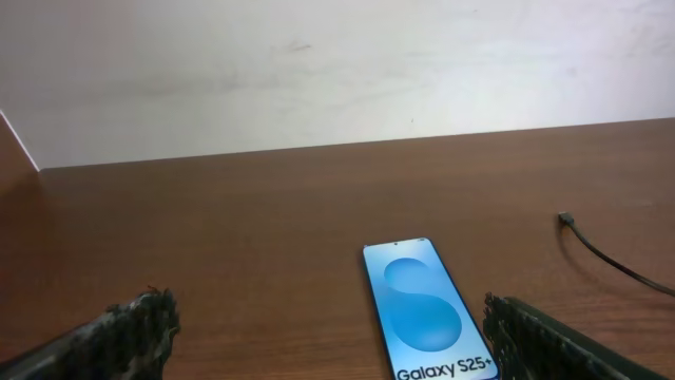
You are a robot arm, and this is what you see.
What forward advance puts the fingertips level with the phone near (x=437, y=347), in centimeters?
10.9

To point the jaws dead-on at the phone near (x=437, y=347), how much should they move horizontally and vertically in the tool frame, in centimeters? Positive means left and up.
(-7.6, -14.8)

